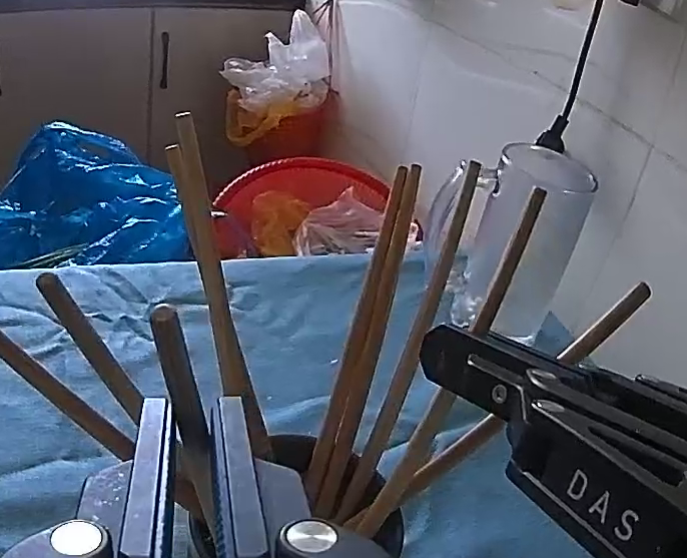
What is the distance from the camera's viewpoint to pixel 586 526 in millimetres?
105

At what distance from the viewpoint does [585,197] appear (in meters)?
0.425

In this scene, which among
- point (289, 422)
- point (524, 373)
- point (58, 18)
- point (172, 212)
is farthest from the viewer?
point (58, 18)

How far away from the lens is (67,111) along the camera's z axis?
3.974 ft

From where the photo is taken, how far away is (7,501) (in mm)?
283

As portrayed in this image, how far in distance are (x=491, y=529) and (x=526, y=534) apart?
2.5cm

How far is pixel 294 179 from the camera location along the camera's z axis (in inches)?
36.66

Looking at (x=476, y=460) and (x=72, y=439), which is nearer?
(x=72, y=439)

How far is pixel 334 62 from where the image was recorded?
1.199m

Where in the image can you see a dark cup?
(393, 536)

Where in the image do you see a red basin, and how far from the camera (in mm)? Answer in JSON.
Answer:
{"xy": [299, 201], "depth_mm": 938}

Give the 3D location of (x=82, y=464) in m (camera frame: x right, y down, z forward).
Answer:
(-0.145, 0.109, 0.319)

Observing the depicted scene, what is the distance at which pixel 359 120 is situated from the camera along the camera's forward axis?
1.141 metres

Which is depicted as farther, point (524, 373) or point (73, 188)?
point (73, 188)

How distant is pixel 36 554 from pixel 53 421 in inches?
12.01

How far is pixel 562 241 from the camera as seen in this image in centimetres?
44.9

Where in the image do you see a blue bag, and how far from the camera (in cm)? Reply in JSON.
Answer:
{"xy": [69, 201], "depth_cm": 75.2}

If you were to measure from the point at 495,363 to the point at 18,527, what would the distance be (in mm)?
255

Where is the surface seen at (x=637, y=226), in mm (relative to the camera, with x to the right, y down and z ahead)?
(316, -50, 600)

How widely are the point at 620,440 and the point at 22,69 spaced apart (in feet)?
4.334
